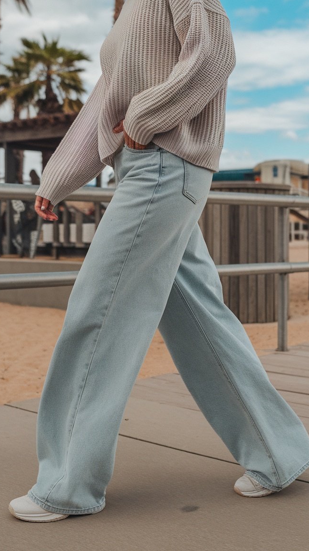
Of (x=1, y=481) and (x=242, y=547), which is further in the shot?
(x=1, y=481)

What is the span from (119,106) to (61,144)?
0.80 feet

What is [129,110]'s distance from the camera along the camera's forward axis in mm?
1591

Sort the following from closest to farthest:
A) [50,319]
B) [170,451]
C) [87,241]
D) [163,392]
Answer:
[170,451]
[163,392]
[50,319]
[87,241]

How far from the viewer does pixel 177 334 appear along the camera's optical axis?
6.12 ft

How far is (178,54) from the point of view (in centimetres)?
164

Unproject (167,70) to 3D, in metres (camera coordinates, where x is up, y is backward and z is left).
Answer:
(0.50, -1.63, -0.03)

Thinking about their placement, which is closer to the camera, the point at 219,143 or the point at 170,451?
the point at 219,143

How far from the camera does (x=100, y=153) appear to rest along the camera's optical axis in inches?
69.6

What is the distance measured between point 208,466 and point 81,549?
699 mm

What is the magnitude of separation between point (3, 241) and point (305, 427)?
42.6 ft

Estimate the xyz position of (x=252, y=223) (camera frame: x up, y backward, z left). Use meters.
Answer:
(0.56, -7.23, -1.06)

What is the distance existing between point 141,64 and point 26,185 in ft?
3.57

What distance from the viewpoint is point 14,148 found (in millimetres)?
14888

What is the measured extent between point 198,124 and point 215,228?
5.70 meters

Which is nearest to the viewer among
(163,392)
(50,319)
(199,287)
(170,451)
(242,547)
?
(242,547)

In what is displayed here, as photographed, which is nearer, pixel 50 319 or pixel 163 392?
pixel 163 392

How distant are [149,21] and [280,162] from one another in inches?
1121

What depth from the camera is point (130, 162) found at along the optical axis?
168 cm

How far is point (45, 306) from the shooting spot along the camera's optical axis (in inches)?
423

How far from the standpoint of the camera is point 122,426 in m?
2.62

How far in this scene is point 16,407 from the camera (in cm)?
288

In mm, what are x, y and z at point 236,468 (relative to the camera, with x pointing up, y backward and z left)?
(-614, -2134, -260)
